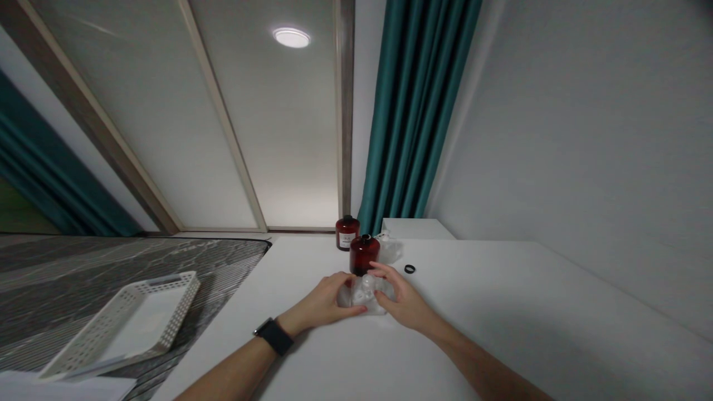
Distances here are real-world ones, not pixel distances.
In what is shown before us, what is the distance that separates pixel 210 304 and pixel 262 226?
142.0cm

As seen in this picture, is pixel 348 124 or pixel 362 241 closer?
pixel 362 241

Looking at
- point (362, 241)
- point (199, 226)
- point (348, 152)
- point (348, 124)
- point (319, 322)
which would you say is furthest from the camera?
point (199, 226)

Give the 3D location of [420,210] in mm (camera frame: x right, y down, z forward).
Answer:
(499, 81, 1362)

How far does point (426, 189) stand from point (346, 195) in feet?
1.99

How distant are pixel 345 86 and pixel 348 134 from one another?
0.31m

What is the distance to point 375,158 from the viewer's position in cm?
110.1

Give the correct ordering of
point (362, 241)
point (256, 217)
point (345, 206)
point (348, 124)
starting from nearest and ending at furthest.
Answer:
point (362, 241) < point (348, 124) < point (345, 206) < point (256, 217)

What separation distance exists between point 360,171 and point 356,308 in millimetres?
1062

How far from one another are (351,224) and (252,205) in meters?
1.49

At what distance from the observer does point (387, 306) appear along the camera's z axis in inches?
11.24

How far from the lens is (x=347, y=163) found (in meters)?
1.25

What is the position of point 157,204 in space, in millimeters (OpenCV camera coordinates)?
(-1927, 17, 1699)

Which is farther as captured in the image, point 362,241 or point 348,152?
point 348,152

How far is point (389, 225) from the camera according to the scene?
1345mm

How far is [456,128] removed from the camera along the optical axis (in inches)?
45.17

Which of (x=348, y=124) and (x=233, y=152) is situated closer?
(x=348, y=124)

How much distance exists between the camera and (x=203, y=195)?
162.8cm

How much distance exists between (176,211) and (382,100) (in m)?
2.35

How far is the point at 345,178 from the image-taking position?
1329 mm

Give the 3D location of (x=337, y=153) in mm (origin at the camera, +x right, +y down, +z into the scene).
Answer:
(-142, -503, 1331)

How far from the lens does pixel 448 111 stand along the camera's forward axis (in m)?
0.92

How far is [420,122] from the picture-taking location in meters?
0.96
